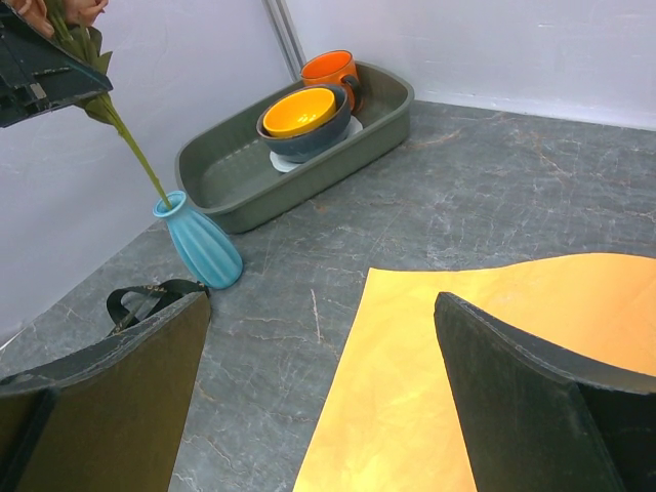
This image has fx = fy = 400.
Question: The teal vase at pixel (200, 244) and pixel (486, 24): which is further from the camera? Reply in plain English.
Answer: Given the teal vase at pixel (200, 244) and pixel (486, 24), the farther one from the lens is pixel (486, 24).

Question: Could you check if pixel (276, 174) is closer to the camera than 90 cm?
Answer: Yep

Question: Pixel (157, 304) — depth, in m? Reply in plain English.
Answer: In camera coordinates, pixel (157, 304) has a depth of 0.496 m.

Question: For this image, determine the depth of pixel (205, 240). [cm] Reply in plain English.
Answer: Pixel (205, 240) sits 44.2 cm from the camera.

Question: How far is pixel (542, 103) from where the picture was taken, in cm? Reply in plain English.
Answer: Pixel (542, 103) is at a depth of 53.1 cm.

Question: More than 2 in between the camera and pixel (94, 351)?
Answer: Yep

